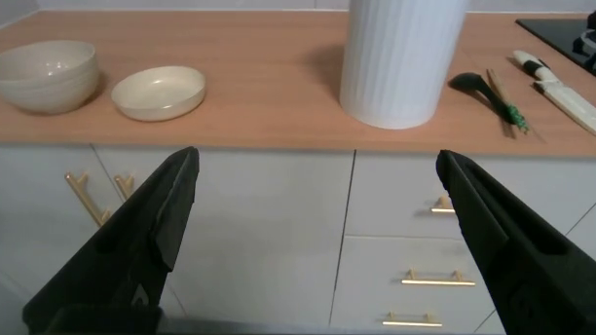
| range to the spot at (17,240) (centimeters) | 72 |
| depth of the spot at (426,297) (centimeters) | 75 |
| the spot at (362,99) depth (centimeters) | 44 |
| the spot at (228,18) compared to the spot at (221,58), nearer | spot at (221,58) |
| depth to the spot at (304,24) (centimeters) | 72 |
